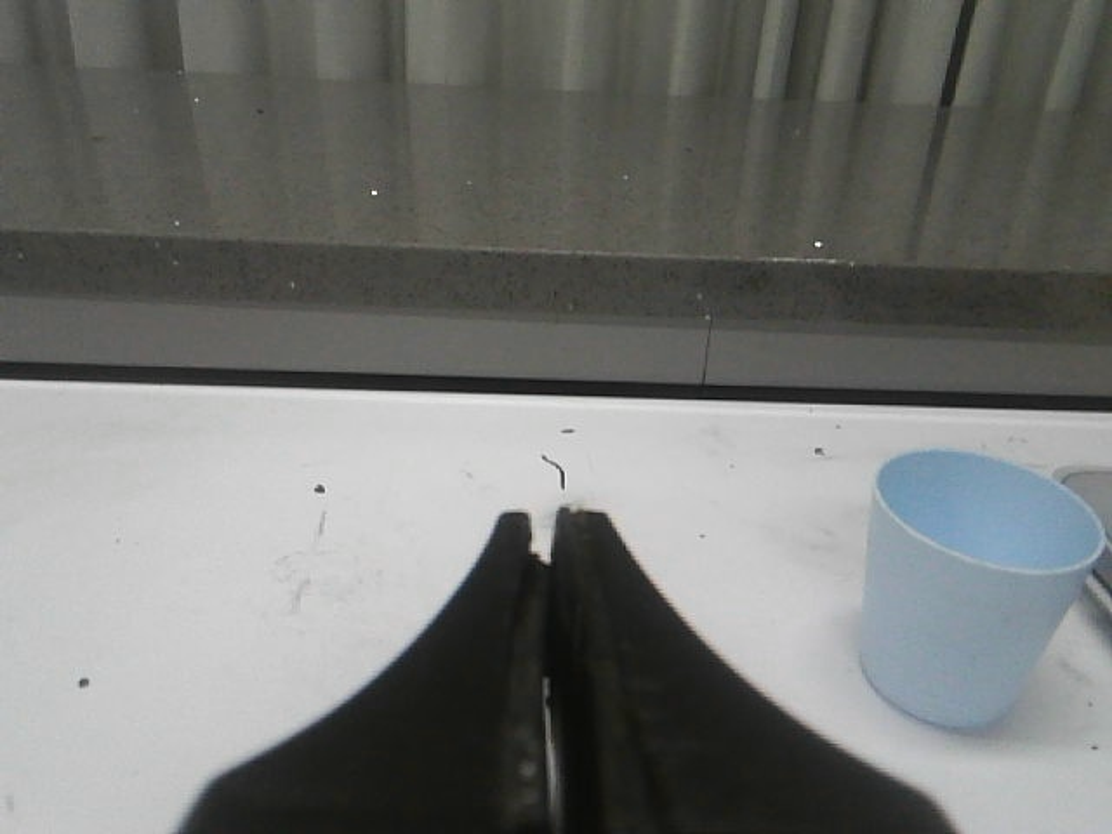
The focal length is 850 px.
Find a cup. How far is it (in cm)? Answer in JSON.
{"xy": [979, 574], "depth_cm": 28.5}
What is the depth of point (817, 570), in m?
0.40
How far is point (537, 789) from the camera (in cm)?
6.4
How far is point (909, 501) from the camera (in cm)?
33.9
